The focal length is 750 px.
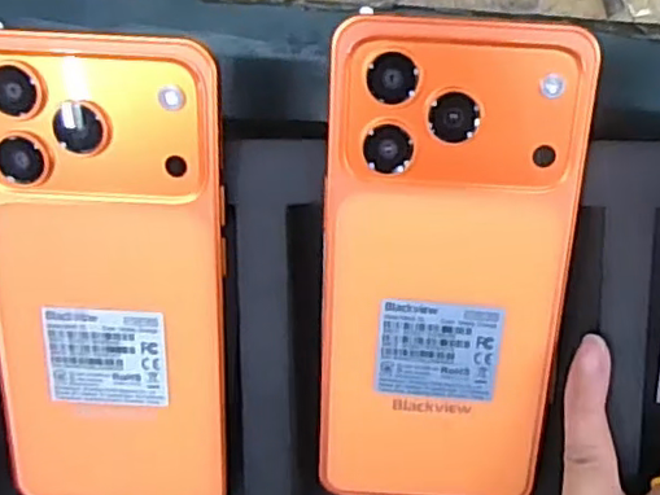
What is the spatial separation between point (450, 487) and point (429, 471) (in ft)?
0.03

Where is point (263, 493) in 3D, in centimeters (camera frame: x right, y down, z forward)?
(-2.2, 8.3, 25.4)

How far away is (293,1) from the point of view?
348 mm

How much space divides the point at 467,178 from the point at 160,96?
0.304 ft

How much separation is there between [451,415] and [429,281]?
0.05m

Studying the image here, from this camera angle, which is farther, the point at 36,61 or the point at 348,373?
the point at 348,373

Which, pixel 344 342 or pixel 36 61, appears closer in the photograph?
pixel 36 61

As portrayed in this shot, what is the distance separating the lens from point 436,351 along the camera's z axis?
24.2 centimetres

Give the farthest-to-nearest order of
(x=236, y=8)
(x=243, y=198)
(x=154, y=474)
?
1. (x=236, y=8)
2. (x=154, y=474)
3. (x=243, y=198)

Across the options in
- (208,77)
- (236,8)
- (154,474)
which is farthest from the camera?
(236,8)

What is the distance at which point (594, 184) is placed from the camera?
9.26 inches

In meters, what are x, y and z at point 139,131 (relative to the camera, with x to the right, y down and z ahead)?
(-0.056, -0.034, 0.223)

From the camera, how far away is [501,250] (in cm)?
22.9

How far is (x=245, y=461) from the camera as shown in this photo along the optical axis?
253 millimetres

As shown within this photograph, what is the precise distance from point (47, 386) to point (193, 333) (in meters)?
0.06

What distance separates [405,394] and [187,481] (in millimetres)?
84

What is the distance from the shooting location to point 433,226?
0.23m

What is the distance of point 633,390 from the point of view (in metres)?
0.24

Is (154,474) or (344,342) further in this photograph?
(154,474)

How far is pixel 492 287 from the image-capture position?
234 mm

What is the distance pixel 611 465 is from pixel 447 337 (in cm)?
6.4

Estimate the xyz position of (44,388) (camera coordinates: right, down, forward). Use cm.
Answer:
(-9.8, 4.9, 26.2)

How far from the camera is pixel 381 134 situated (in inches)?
8.53
